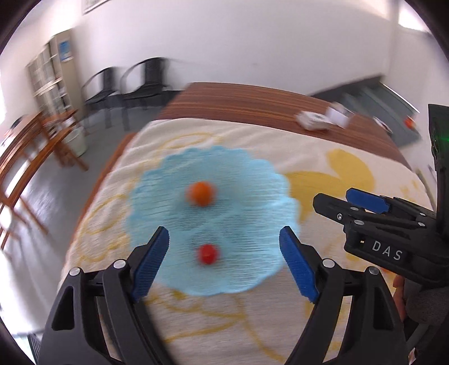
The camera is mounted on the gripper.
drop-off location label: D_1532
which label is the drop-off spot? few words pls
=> D_1532
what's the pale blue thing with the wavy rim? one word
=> Plate
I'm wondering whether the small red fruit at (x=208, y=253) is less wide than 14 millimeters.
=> No
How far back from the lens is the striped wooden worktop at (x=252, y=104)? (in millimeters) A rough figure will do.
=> ~522 millimeters
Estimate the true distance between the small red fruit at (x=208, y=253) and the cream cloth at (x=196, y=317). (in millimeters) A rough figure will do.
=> ~85 millimeters
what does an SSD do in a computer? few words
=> Stores data long term
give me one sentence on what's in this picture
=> A black gripper reaches over a table where a scalloped plate holding two small round items sits on a patterned cloth, with chairs in the background.
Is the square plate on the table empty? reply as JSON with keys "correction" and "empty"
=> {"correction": "the plate is round with a scalloped edge, not square", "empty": false}
